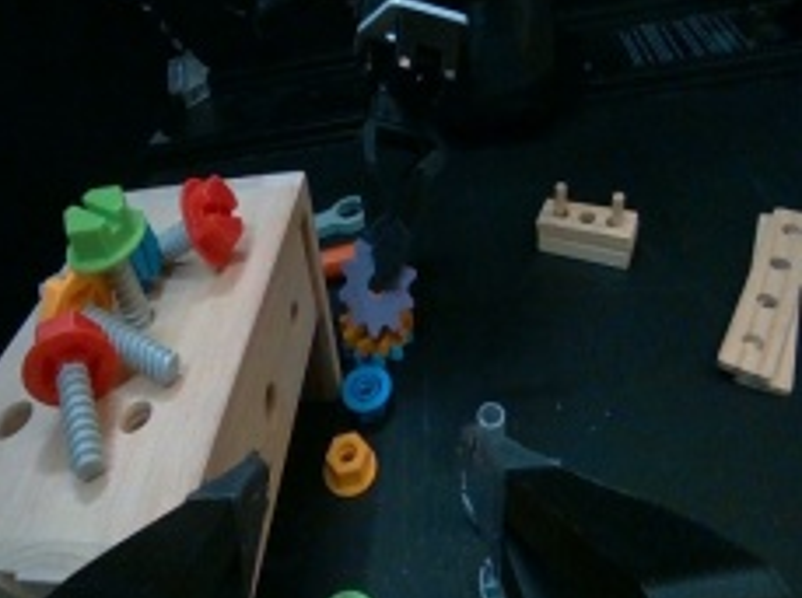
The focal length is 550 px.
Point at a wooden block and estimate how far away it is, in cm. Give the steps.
Location: (607, 236)
Edges: (542, 215), (635, 234)
Apparent size = sqrt((635 - 542)^2 + (234 - 215)^2) = 95 px
Actual size ≈ 7.0 cm
Distance = focal length * actual size / apparent size = 550 * 7.0 / 95 = 40.5 cm
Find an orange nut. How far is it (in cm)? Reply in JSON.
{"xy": [348, 470], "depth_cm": 34.0}
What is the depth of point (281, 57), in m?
0.81
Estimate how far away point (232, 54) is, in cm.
80.9
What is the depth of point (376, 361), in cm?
39.6
